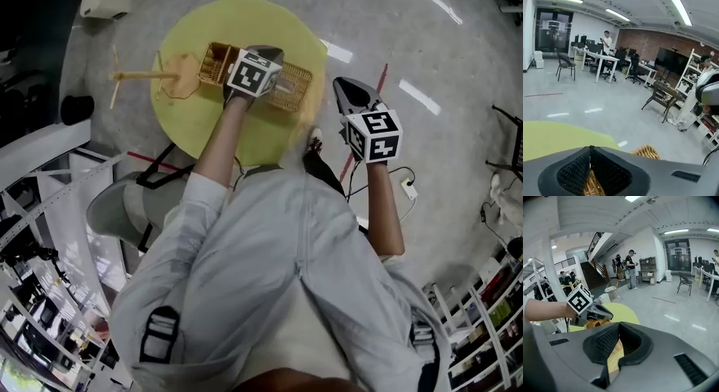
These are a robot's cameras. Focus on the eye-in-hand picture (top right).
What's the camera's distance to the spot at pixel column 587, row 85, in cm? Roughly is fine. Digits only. 219
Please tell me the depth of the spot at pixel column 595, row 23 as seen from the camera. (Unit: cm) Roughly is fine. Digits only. 409
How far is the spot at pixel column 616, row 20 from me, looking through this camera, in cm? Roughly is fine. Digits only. 448
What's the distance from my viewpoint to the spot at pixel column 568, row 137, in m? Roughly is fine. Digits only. 0.21
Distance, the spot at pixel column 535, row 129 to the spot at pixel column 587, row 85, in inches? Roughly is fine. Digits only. 84
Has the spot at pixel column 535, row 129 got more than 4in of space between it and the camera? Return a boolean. True
